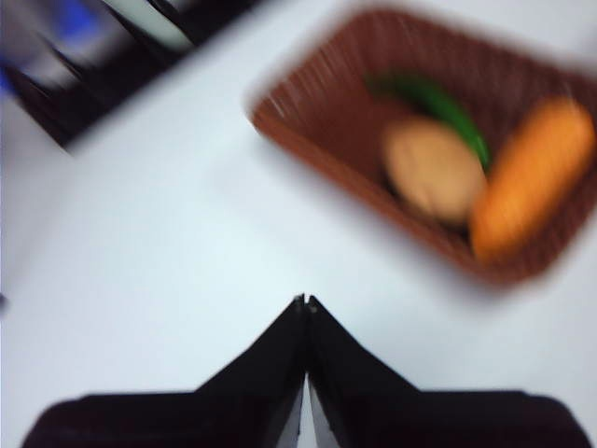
Compute the depth of point <195, 245> in camera coordinates. Round it.
Answer: Point <195, 245> is at a depth of 43 centimetres.
Please identify which of point <83, 141> and the basket seen at <317, 112> is nearest the camera.
Answer: Of the basket seen at <317, 112> and point <83, 141>, the one nearer the lens is the basket seen at <317, 112>.
At what distance from the camera does point <194, 366> appear? Round it.
Answer: In camera coordinates, point <194, 366> has a depth of 36 centimetres.
Judge whether point <74, 49> lies more than 100 centimetres away from the camera. (yes/no)
Answer: No.
